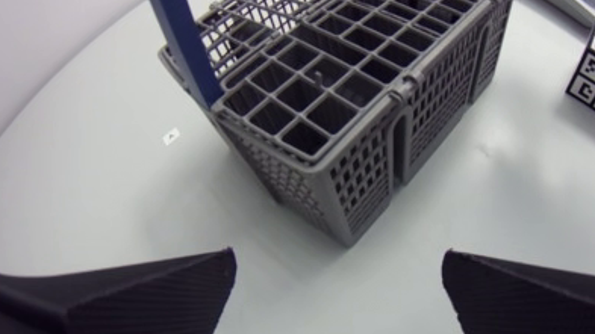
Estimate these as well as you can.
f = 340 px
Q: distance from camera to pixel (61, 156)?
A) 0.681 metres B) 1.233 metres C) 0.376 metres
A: C) 0.376 metres
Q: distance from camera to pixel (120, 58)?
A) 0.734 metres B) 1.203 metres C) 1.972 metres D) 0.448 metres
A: D) 0.448 metres
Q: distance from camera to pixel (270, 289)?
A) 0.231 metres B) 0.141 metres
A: A) 0.231 metres
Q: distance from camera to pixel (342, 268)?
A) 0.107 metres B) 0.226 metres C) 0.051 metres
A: B) 0.226 metres
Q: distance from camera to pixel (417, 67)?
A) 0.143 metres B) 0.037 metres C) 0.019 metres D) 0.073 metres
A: A) 0.143 metres
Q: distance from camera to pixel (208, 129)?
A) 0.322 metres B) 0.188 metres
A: A) 0.322 metres
